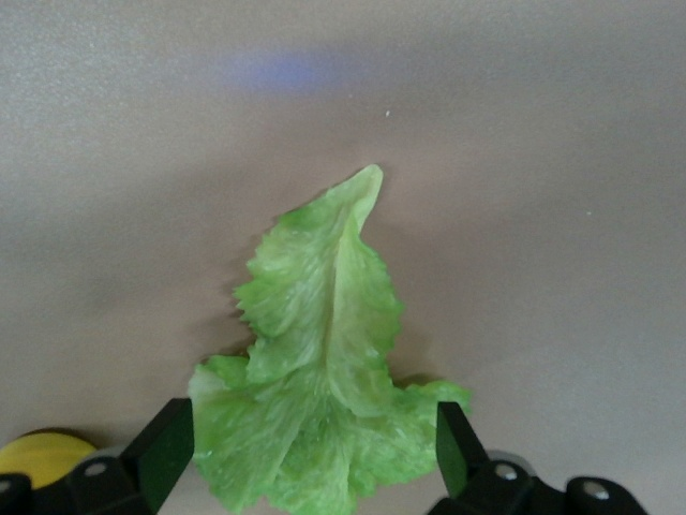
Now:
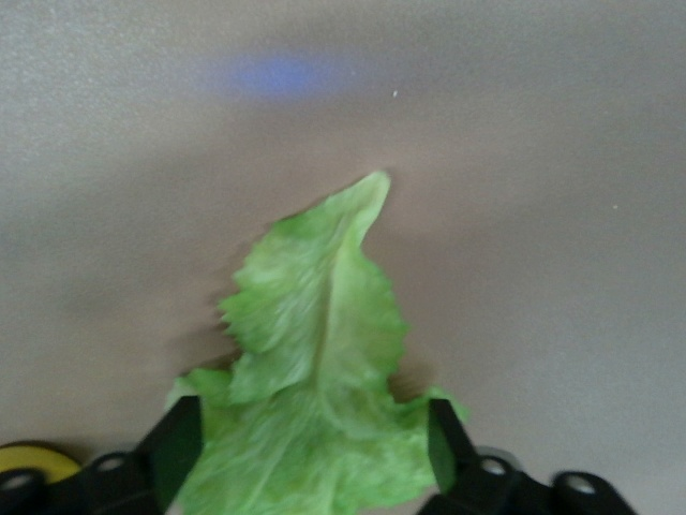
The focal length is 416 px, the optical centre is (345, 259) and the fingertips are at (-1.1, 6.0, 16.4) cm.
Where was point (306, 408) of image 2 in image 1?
[317, 387]
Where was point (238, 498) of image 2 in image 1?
[260, 473]
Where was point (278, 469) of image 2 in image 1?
[295, 446]
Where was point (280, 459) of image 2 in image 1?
[296, 437]
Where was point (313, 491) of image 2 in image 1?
[330, 467]
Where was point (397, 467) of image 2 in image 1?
[408, 441]
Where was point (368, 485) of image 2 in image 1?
[382, 460]
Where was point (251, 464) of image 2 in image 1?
[269, 440]
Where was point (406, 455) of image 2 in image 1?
[416, 431]
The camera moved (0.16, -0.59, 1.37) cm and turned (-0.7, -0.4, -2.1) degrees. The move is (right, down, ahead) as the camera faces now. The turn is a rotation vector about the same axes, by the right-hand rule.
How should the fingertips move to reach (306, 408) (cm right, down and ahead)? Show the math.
Match in image 1: (317, 387)
Lens distortion: small
With the camera's turn undone = (317, 387) rotated by (0.7, 0.4, 2.1) degrees = (315, 380)
Parallax in y = 380 − 408 = -28 px
Pixels from centre = 380 − 259 = 121 px
Depth = (focal length × move down − pixels from centre × move ahead) ÷ parallax = (416 × (-0.59) − 121 × 1.37) ÷ (-28) = (-245.44 − 165.77) ÷ (-28) = -411.21 ÷ (-28) = 14.7 cm
Right of the camera = (x − centre x) × depth ÷ focal length = (306 − 345) × 14.7 ÷ 416 = -1.4 cm
Down from the camera = (y − centre y) × depth ÷ focal length = (408 − 259) × 14.7 ÷ 416 = 5.3 cm
Offset = (right, down, depth) − fingertips = (-1.4, 5.3, 14.7) − (-1.1, 6.0, 16.4) = (-0.3, -0.7, -1.7) cm
Between the fingers? yes
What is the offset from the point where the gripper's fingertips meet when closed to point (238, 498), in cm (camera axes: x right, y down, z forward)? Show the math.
Match in image 1: (260, 473)
Lens distortion: small
With the camera's turn undone = (260, 473) rotated by (0.7, 0.4, 2.1) degrees = (256, 463)
Parallax in y = 463 − 498 = -35 px
Pixels from centre = 463 − 259 = 204 px
Depth = (focal length × move down − pixels from centre × move ahead) ÷ parallax = (416 × (-0.59) − 204 × 1.37) ÷ (-35) = (-245.44 − 279.48) ÷ (-35) = -524.92 ÷ (-35) = 15.0 cm
Right of the camera = (x − centre x) × depth ÷ focal length = (238 − 345) × 15.0 ÷ 416 = -3.9 cm
Down from the camera = (y − centre y) × depth ÷ focal length = (498 − 259) × 15.0 ÷ 416 = 8.6 cm
Offset = (right, down, depth) − fingertips = (-3.9, 8.6, 15.0) − (-1.1, 6.0, 16.4) = (-2.8, 2.6, -1.4) cm
Between the fingers? no
